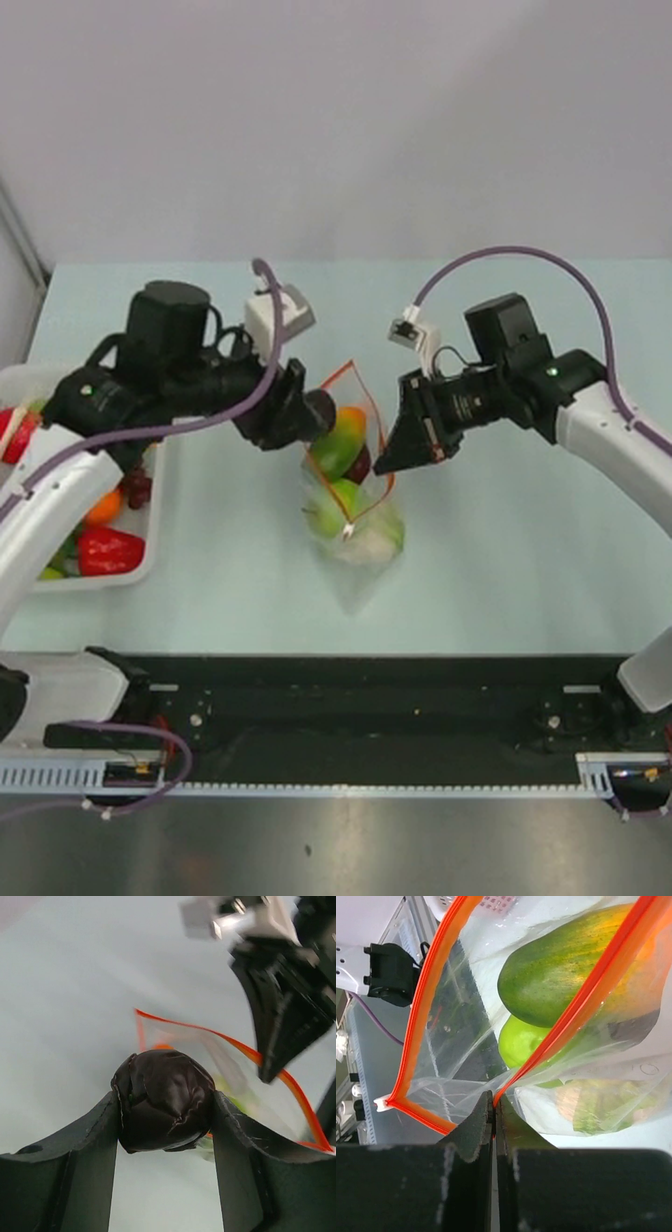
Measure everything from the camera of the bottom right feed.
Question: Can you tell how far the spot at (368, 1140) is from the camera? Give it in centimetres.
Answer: 76.1 centimetres

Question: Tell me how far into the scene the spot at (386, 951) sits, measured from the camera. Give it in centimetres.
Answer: 43.4 centimetres

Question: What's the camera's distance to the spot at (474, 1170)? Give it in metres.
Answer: 0.045 metres

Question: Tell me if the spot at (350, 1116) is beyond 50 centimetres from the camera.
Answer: Yes

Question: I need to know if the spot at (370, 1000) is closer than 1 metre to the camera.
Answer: Yes

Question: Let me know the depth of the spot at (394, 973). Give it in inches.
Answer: 17.2 inches

